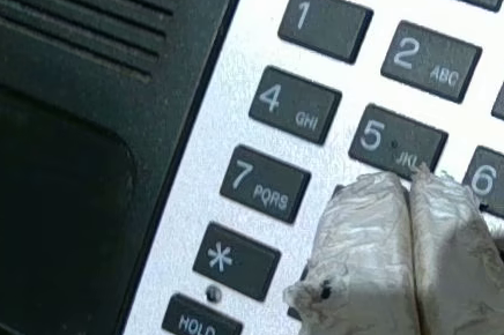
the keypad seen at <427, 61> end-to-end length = 14 millimeters
